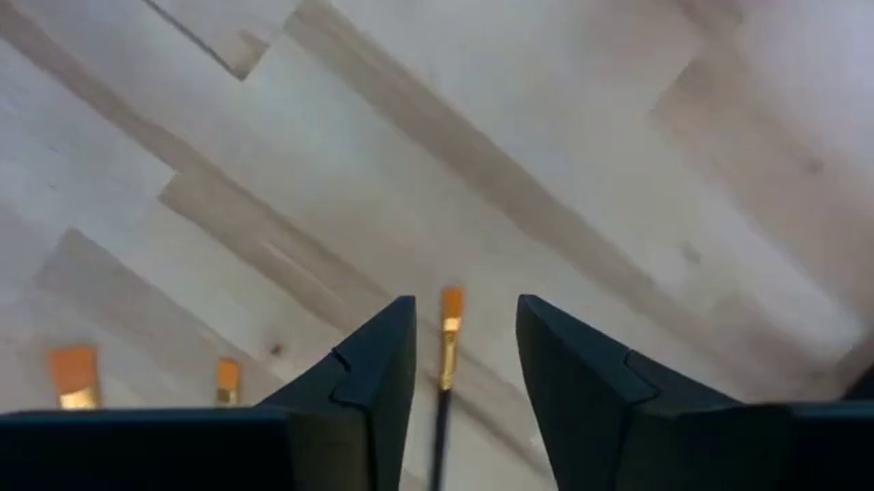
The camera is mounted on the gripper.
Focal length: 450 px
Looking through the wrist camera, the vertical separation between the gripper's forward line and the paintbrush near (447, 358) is 5 centimeters down.
